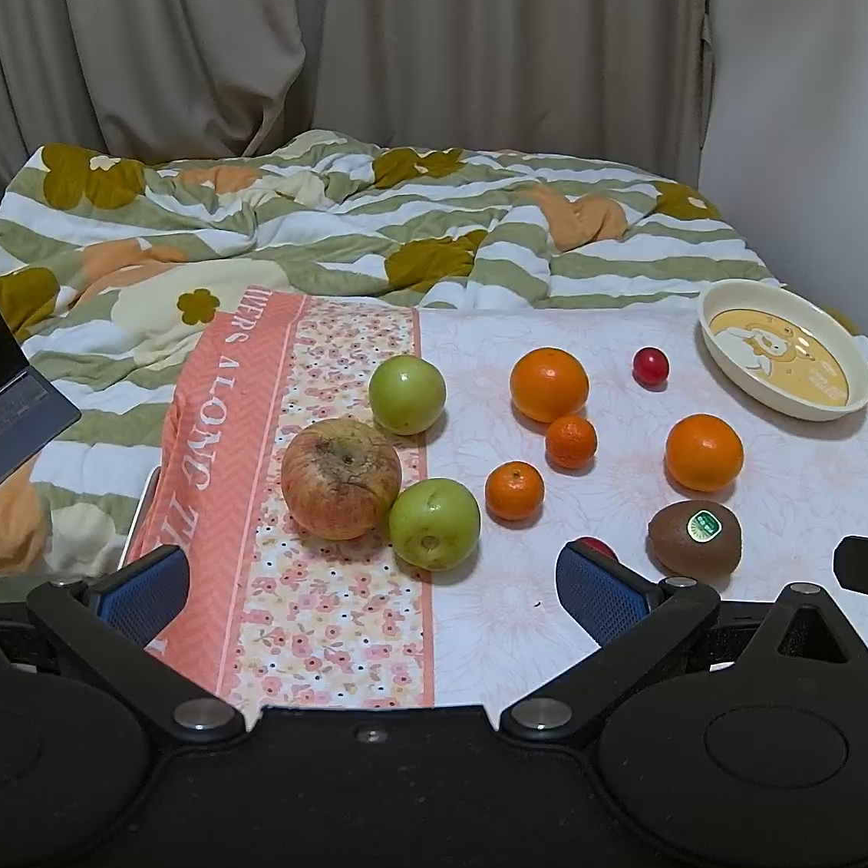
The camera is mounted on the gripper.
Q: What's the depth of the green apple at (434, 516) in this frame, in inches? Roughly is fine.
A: 12 in
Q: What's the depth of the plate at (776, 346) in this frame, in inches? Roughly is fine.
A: 18 in
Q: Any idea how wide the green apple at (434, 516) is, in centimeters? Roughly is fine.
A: 5 cm
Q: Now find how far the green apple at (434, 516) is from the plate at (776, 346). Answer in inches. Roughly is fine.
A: 17 in
